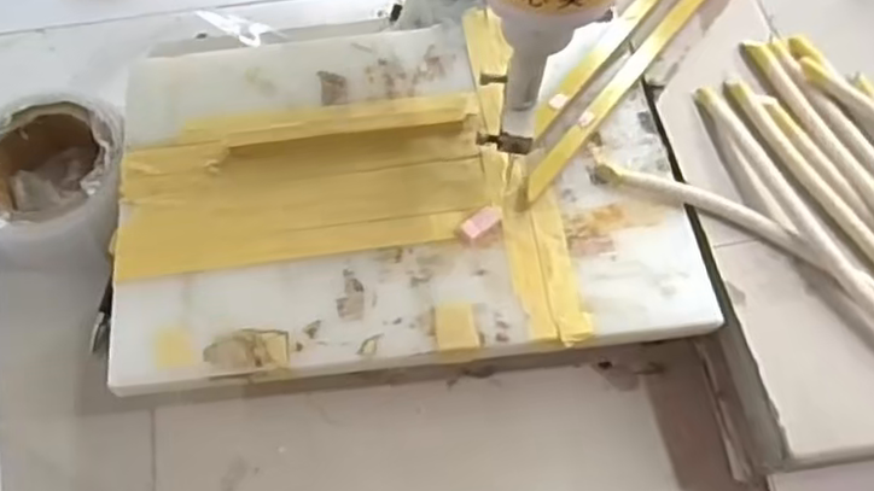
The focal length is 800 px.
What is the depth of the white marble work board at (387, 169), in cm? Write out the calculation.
Opposite edges: (108, 331), (704, 265)
Actual size ≈ 32.8 cm
Apparent size = √((704 - 108)² + (331 - 265)²) = 600 px
Distance from the camera = focal length · actual size / apparent size = 800 · 32.8 / 600 = 43.7 cm
